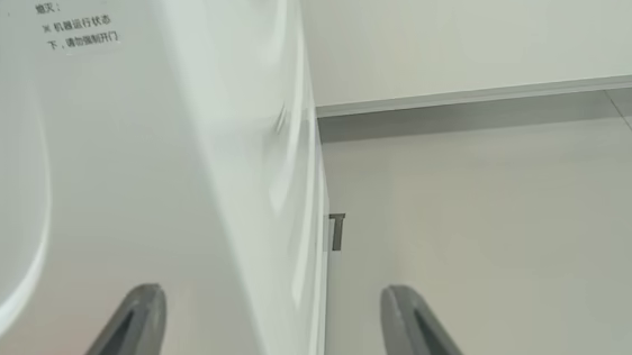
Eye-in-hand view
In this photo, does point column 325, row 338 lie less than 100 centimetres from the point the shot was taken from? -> Yes.
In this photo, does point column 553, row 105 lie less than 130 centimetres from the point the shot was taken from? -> Yes.
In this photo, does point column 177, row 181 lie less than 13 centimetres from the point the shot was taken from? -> No.
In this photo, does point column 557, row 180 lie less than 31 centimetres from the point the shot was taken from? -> No.
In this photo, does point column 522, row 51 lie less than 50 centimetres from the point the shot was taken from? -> No.
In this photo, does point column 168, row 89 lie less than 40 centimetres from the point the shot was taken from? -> Yes.
